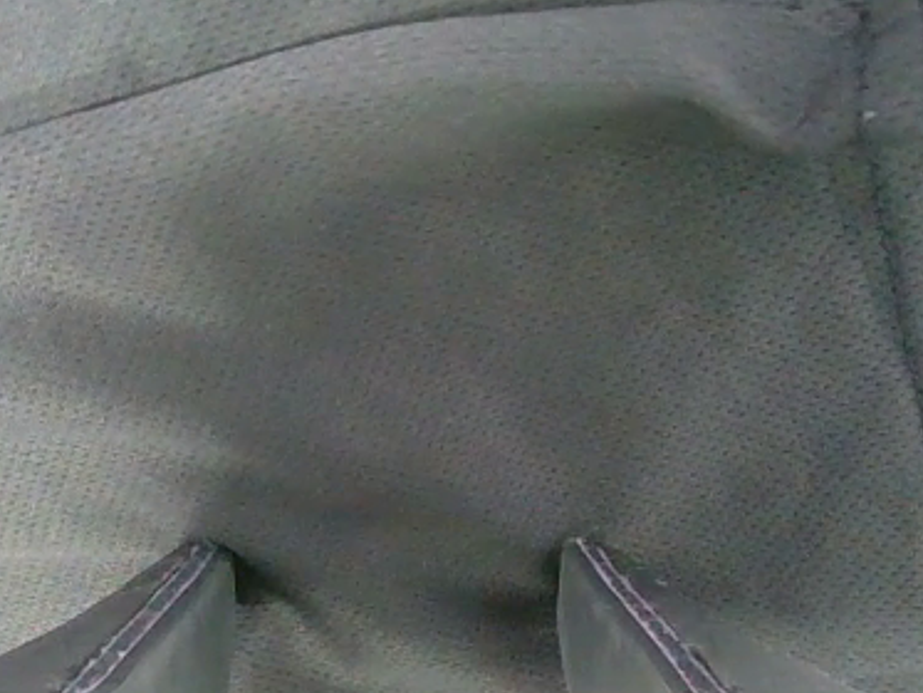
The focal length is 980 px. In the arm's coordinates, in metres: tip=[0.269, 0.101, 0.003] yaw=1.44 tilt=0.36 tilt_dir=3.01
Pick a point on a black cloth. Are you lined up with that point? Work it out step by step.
Black cloth: pixel (357, 211)
Spot straight below the gripper: (379, 552)
Offset right in the image ~ -0.003 m
Offset up in the image ~ 0.054 m
Image right, in the arm's axes = (cos(yaw), sin(yaw)) = (cos(1.44), sin(1.44)) = (0.130, 0.991)
Image up, in the arm's axes = (-sin(yaw), cos(yaw)) = (-0.991, 0.130)
Move = offset right * image right + offset up * image up = -0.003 * (0.130, 0.991) + 0.054 * (-0.991, 0.130) = (-0.054, 0.004) m
New position = tip + move = (0.269, 0.101) + (-0.054, 0.004) = (0.215, 0.105) m
Distance to move = sqrt((-0.054)**2 + 0.004**2) = 0.054 m
Lined up (within 0.02 m)? 0.054 >= 0.02, so no
